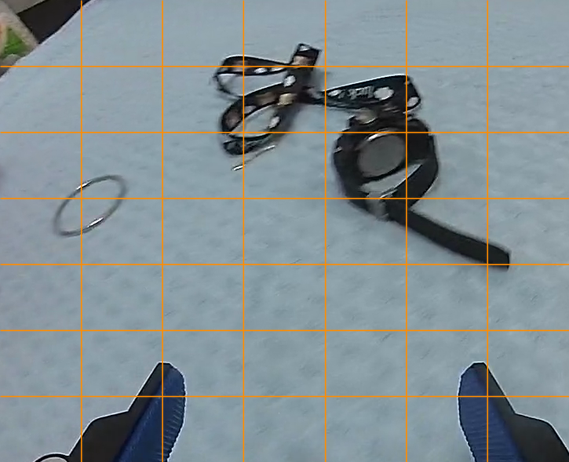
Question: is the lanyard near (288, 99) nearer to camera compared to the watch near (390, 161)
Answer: no

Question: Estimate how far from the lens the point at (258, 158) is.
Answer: 0.366 m

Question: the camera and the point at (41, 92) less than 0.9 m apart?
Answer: yes

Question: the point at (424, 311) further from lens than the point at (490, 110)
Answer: no

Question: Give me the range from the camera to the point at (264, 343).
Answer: 0.249 m

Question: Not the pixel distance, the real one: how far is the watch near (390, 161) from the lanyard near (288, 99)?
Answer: 0.119 m

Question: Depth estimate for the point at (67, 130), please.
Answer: 0.513 m

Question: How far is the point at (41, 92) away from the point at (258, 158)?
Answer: 0.483 m

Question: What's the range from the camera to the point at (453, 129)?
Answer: 0.336 m

